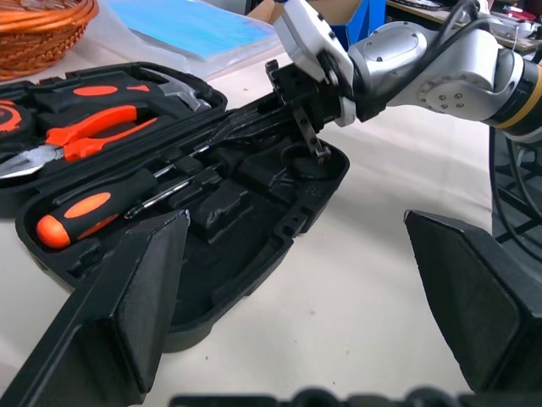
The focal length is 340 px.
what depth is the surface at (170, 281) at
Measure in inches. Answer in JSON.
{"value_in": 3.4}
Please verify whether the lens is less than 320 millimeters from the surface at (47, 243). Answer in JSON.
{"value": true}
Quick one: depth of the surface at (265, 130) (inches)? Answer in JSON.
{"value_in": 10.9}
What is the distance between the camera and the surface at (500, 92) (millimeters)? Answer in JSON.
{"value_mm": 238}
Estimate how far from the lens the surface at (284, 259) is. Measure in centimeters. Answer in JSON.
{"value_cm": 22.9}
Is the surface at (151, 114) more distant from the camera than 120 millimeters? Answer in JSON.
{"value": true}
